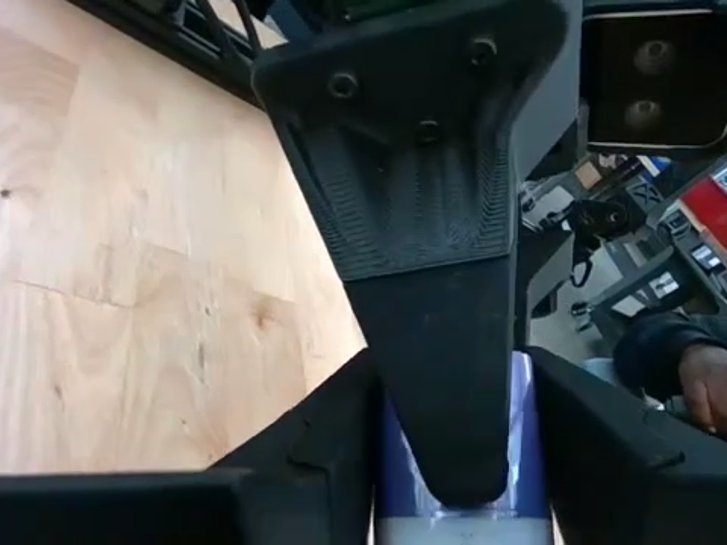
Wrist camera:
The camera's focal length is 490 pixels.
Q1. What's the depth of point (712, 76) in this frame in millimetres?
A1. 124

Q2. Based on this photo, what's the distance between point (124, 197) and point (571, 450) in millimetres?
A2. 265

Q3. Compute the depth of point (124, 197) in camera coordinates. I need it in millimetres.
A3. 275

Q4. How far back is point (611, 144) relative to point (571, 450), as seen by the camera in millimetres?
A4. 74

